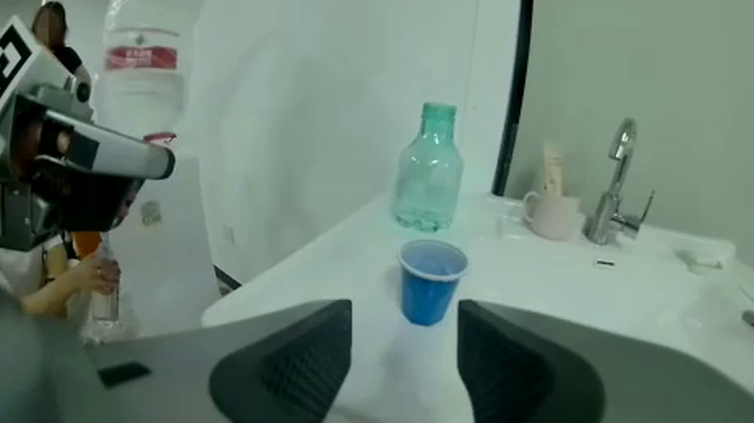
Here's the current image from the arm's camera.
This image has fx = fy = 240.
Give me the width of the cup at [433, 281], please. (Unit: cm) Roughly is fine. Something like 6 cm.
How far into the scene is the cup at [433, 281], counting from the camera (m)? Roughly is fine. I'd say 0.22 m.
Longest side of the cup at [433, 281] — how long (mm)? About 94 mm.
